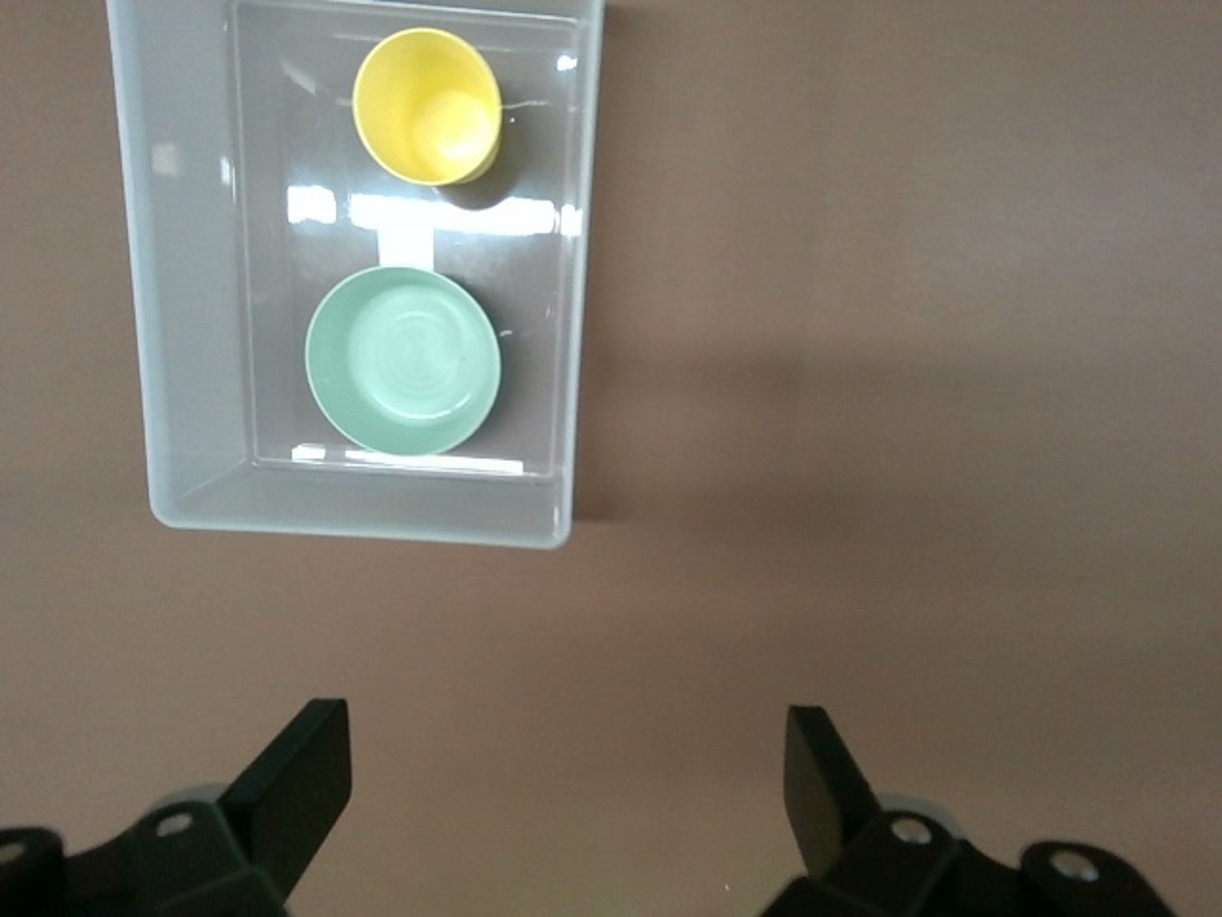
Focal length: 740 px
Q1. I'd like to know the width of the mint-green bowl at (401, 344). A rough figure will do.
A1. 12 centimeters, roughly.

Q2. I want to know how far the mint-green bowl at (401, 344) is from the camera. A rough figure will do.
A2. About 50 centimeters from the camera.

